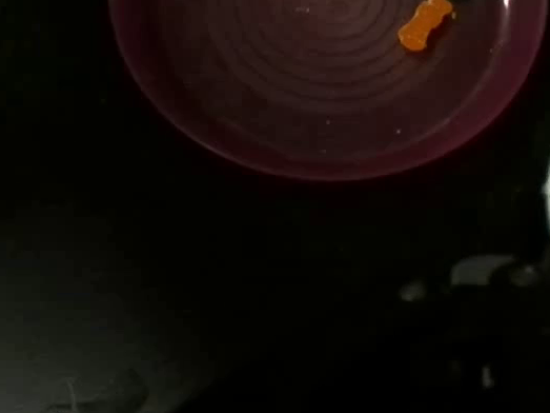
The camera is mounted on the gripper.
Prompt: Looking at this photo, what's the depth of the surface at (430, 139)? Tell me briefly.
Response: Approximately 0.318 meters.

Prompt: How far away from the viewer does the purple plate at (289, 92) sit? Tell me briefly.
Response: Approximately 0.332 meters.

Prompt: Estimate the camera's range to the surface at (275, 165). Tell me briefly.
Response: Its depth is about 0.314 meters.

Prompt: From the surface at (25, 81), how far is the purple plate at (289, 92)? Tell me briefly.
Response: About 0.110 meters apart.

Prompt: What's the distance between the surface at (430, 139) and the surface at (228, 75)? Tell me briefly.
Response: Around 0.091 meters.

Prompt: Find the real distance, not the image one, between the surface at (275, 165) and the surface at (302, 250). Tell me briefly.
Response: approx 0.036 meters

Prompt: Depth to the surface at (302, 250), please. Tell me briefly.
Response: Roughly 0.315 meters.

